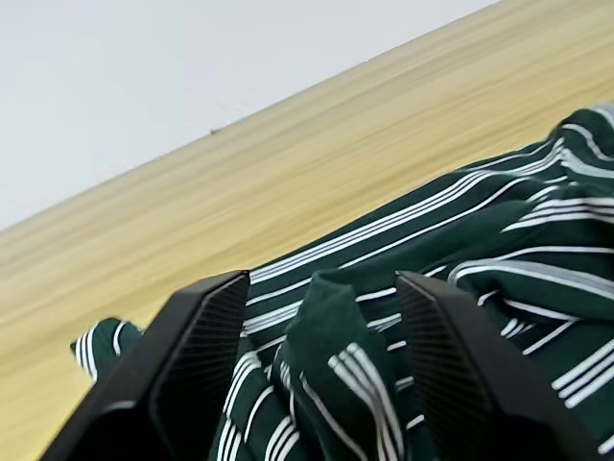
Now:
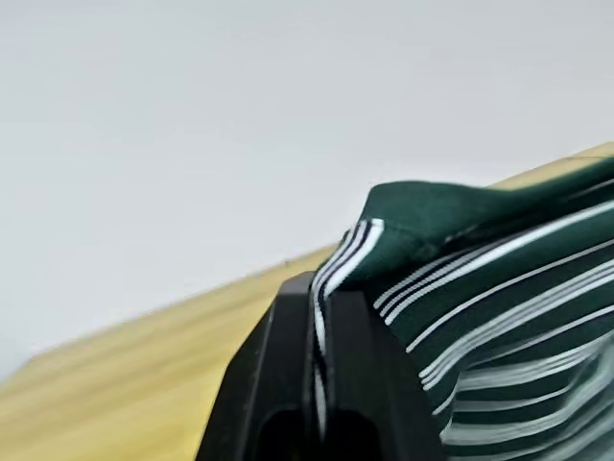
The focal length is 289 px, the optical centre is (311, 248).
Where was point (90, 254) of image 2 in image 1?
out of view
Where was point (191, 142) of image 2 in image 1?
out of view
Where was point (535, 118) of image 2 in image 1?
out of view
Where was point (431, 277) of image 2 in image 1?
moved
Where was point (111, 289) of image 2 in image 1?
[3, 157]
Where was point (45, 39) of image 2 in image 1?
out of view
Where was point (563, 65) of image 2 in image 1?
out of view
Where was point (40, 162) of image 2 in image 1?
out of view
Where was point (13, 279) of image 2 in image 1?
out of view
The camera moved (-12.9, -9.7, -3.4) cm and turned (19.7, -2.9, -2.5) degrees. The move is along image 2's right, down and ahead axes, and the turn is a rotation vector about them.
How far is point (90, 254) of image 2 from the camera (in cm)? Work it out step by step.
In image 1: out of view, so can't triangulate
Depth by eye ≈ 65.0 cm
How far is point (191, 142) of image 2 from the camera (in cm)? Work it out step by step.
In image 1: out of view, so can't triangulate
Depth by eye ≈ 62.6 cm
